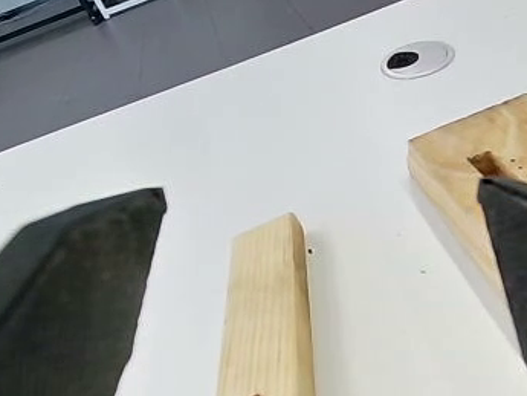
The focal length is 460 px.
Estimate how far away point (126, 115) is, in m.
0.47
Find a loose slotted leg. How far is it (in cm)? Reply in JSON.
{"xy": [269, 369], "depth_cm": 18.8}
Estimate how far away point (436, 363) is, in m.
0.19
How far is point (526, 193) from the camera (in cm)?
8.0
